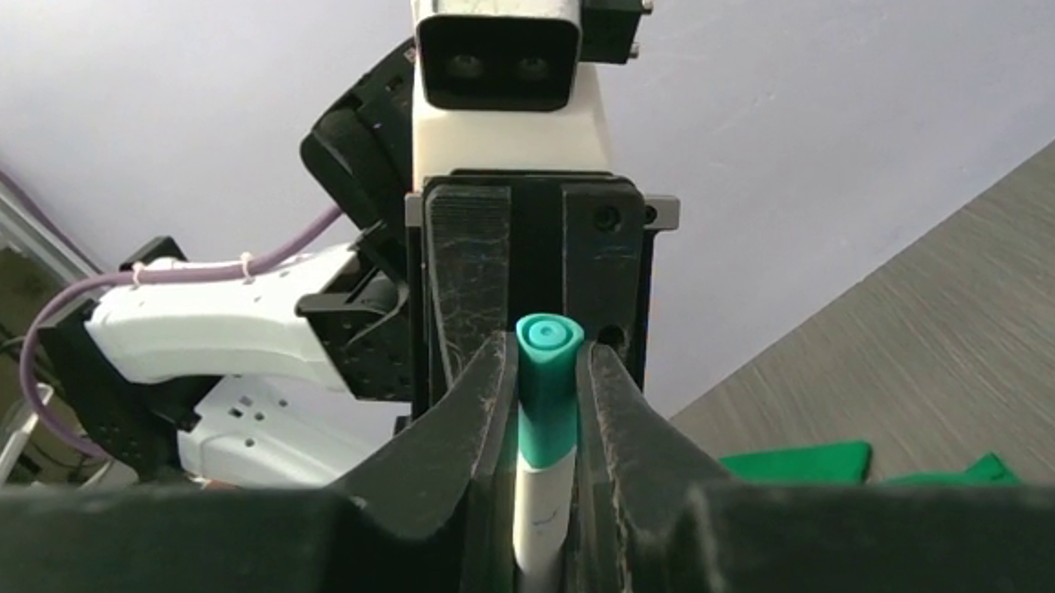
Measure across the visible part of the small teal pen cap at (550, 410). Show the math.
Real size ≈ 2.8 cm
Edge pixels: (550, 314), (550, 464)
Size in pixels = 464 - 314 = 150 px
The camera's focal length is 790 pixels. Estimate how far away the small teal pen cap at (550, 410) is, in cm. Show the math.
Distance from the camera = focal length · real size / size in pixels = 790 · 2.8 / 150 = 14.7 cm
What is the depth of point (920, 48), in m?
0.692
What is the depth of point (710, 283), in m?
0.768
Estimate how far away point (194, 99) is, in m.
0.706
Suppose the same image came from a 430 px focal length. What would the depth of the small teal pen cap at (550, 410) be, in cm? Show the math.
Distance from the camera = focal length · real size / size in pixels = 430 · 2.8 / 150 = 8.0 cm
